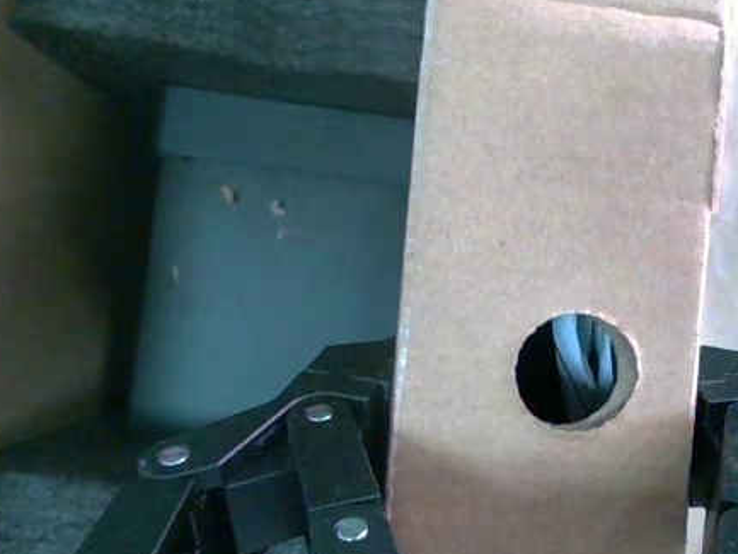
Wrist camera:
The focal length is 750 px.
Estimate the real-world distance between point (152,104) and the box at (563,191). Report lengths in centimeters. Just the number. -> 40.7
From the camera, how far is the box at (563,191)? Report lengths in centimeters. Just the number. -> 11.6
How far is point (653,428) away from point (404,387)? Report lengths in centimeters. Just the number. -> 4.1
